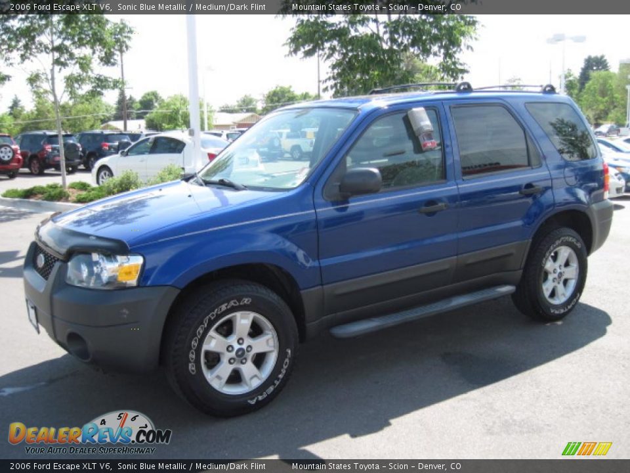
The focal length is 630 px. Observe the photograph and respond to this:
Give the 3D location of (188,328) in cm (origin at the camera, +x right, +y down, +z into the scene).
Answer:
(-72, 52, 362)

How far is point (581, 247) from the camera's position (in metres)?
5.52

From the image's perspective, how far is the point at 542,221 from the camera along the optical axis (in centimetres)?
525

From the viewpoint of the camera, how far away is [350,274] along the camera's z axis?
4246mm

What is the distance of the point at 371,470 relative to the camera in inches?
130

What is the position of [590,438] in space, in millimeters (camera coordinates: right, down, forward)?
(1562, 1142, 3578)

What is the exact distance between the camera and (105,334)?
3518 millimetres

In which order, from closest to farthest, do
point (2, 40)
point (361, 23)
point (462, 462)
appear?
1. point (462, 462)
2. point (361, 23)
3. point (2, 40)

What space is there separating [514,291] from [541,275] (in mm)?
265

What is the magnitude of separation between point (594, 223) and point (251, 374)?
11.5ft

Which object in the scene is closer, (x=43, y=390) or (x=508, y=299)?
(x=43, y=390)

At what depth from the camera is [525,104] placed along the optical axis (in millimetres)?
5375

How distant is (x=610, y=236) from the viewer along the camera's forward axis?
940 cm

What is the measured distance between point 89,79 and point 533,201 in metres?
12.0

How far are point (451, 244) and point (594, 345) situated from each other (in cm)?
148

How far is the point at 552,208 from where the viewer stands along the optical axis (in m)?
5.28

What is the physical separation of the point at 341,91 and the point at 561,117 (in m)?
6.27

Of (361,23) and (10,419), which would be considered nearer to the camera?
(10,419)

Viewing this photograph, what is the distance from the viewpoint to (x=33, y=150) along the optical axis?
24.2m

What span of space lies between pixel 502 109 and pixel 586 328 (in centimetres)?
200

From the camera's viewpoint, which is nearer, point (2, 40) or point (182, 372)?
point (182, 372)

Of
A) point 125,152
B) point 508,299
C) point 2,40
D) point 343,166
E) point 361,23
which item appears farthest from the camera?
point 125,152

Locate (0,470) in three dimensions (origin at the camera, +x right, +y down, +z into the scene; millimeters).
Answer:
(-1659, 1230, 3334)
